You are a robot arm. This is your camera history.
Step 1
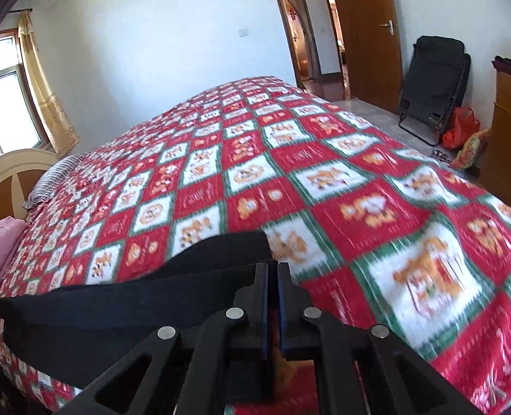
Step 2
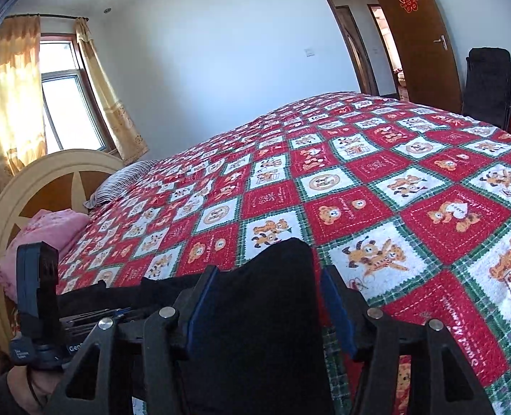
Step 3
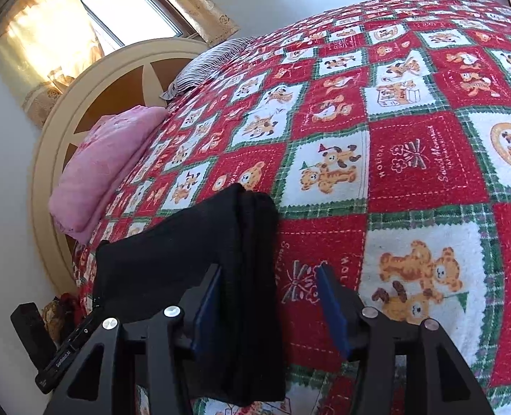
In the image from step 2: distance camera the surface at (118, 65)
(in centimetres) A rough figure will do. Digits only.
190
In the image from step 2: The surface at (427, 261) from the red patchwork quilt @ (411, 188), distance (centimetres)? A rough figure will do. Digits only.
13
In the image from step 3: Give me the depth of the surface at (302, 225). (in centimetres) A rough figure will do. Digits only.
15
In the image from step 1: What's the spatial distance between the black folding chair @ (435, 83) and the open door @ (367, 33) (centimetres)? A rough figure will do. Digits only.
106
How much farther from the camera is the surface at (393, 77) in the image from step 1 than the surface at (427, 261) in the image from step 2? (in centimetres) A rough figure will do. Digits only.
144
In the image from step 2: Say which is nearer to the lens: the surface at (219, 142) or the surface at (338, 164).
surface at (338, 164)
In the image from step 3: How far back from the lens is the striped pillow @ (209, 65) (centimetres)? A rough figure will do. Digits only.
96
